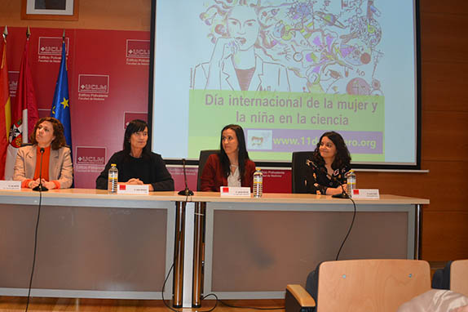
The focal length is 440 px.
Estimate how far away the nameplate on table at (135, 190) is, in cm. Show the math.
Opposite edges: (117, 189), (149, 189)
Actual span ≈ 20.5 cm
Span in the image = 149 − 117 = 32 px
Depth = focal length × actual span ÷ span in the image = 440 × 20.5 ÷ 32 = 281.9 cm
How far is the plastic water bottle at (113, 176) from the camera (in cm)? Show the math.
Opposite edges: (113, 163), (112, 193)
Actual span ≈ 19.0 cm
Span in the image = √((113 − 112)² + (193 − 163)²) = 30 px
Depth = focal length × actual span ÷ span in the image = 440 × 19.0 ÷ 30 = 278.7 cm
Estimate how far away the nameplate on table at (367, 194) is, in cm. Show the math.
Opposite edges: (351, 194), (379, 194)
Actual span ≈ 18.6 cm
Span in the image = 379 − 351 = 28 px
Depth = focal length × actual span ÷ span in the image = 440 × 18.6 ÷ 28 = 292.3 cm
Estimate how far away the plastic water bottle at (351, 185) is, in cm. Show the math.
Opposite edges: (351, 169), (351, 197)
Actual span ≈ 18.6 cm
Span in the image = 197 − 169 = 28 px
Depth = focal length × actual span ÷ span in the image = 440 × 18.6 ÷ 28 = 292.3 cm
